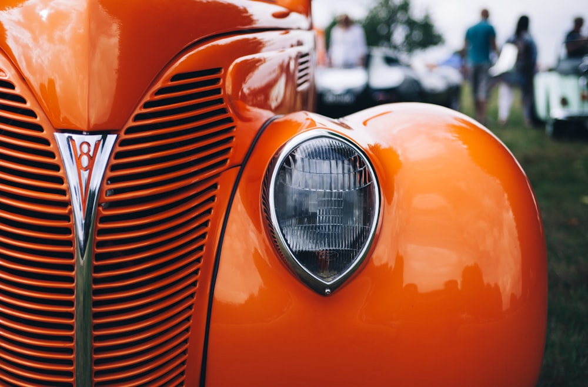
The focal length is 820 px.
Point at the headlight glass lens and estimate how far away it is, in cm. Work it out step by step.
Position in the image: (323, 208)
Opposite edges: (322, 134), (327, 293)
Apparent size = sqrt((327 - 322)**2 + (293 - 134)**2) = 159 px
True size ~ 25.9 cm
Depth = focal length * true size / apparent size = 820 * 25.9 / 159 = 133.6 cm
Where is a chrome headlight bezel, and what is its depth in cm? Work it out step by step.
Position in the image: (368, 219)
Opposite edges: (317, 129), (327, 295)
Apparent size = sqrt((327 - 317)**2 + (295 - 129)**2) = 166 px
True size ~ 27.0 cm
Depth = focal length * true size / apparent size = 820 * 27.0 / 166 = 133.4 cm
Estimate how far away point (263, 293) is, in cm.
133.2
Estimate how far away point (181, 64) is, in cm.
134.3
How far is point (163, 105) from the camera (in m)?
1.337
